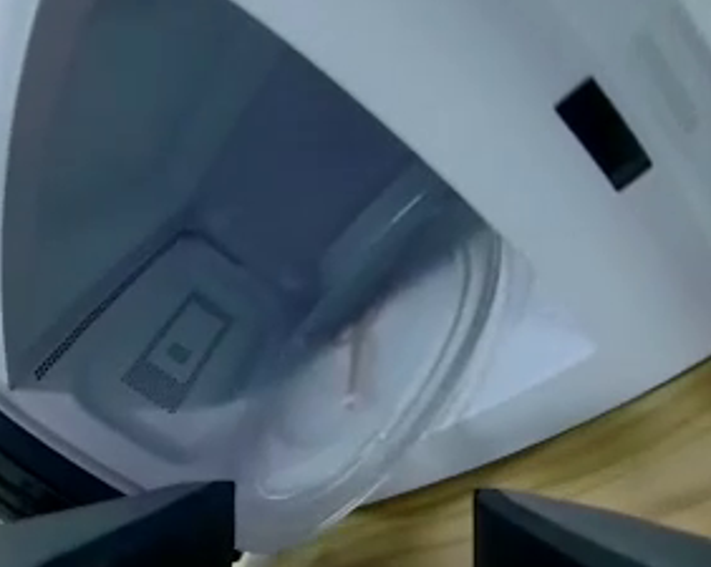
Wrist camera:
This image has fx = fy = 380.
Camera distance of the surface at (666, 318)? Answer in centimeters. Close to 8.7 centimeters.
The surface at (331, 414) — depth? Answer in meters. Approximately 0.229 meters.
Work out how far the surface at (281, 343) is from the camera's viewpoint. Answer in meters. Its depth is about 0.394 meters.
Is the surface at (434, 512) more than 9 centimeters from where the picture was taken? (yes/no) yes
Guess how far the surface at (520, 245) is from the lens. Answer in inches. The surface at (520, 245) sits about 3.4 inches away.
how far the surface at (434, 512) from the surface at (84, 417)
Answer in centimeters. That's roughly 24.8 centimeters.
